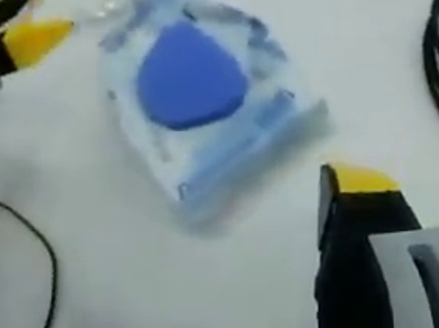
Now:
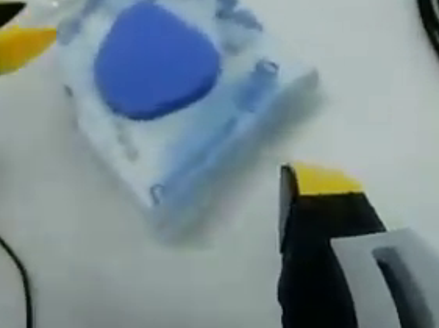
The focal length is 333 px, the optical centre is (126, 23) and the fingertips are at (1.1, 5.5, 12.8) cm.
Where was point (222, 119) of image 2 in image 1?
[243, 135]
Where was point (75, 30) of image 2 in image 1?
[121, 41]
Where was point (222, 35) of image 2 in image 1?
[252, 61]
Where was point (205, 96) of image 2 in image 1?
[232, 113]
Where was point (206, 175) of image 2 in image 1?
[226, 180]
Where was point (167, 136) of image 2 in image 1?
[196, 144]
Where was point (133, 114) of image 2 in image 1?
[169, 123]
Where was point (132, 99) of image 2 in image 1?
[168, 109]
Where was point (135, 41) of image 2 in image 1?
[175, 57]
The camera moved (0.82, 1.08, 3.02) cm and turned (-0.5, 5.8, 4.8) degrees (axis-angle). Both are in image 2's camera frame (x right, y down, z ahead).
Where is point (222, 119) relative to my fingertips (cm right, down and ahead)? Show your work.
In image 1: (243, 135)
Lens distortion: too large to triangulate
Depth by eye ≈ 15.3 cm
Right of the camera ≈ 4.7 cm
Down from the camera ≈ 4.7 cm
Offset = (right, down, depth) − fingertips = (4.7, 4.7, 15.3) − (1.1, 5.5, 12.8) = (3.6, -0.8, 2.5) cm
If I closed now, would that point be between the fingertips? no
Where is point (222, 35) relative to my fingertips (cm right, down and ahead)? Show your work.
In image 1: (252, 61)
Lens distortion: too large to triangulate
Depth by eye ≈ 19.4 cm
Right of the camera ≈ 5.8 cm
Down from the camera ≈ 0.7 cm
Offset = (right, down, depth) − fingertips = (5.8, 0.7, 19.4) − (1.1, 5.5, 12.8) = (4.7, -4.8, 6.6) cm
If I closed now, would that point be between the fingertips? no
